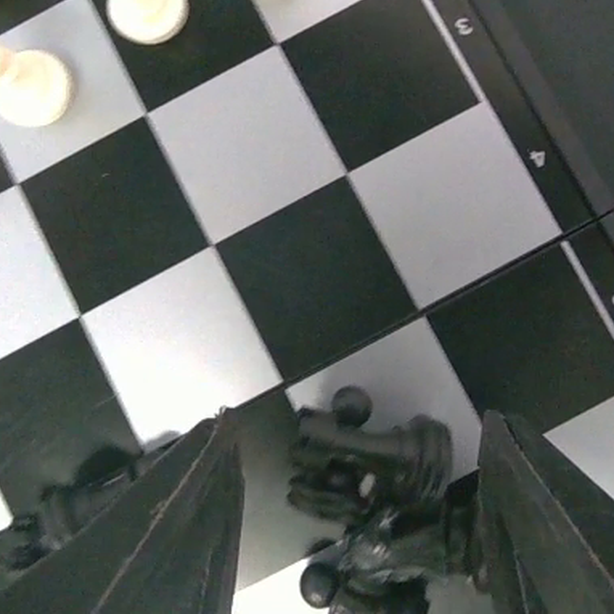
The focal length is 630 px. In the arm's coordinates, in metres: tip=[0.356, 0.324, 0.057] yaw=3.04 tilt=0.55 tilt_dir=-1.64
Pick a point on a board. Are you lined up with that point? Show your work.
Board: pixel (322, 192)
Going straight down, the gripper lands at: (362, 424)
Error right in the picture: about -0.009 m
Error up in the picture: about 0.044 m
Picture right, in the arm's axes = (cos(yaw), sin(yaw)) = (cos(3.04), sin(3.04)) = (-0.995, 0.101)
Picture up, in the arm's axes = (-sin(yaw), cos(yaw)) = (-0.101, -0.995)
Move = error right * picture right + error up * picture up = -0.009 * (-0.995, 0.101) + 0.044 * (-0.101, -0.995) = (0.005, -0.045) m
Target = tip + move = (0.356, 0.324) + (0.005, -0.045) = (0.361, 0.279) m
Length of the move = sqrt(0.005^2 + (-0.045)^2) = 0.045 m
Lined up (within 0.02 m)? 0.045 >= 0.02, so no
